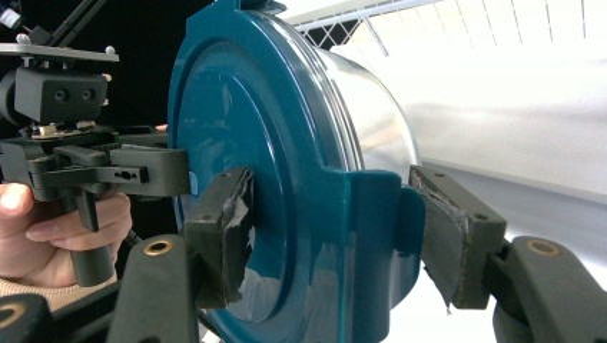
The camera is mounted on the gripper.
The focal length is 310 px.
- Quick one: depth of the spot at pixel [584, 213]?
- 22.7cm
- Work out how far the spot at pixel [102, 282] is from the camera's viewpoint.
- 23.2cm
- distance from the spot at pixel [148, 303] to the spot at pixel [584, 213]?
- 29.2cm
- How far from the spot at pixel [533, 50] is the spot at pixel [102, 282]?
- 44.1cm
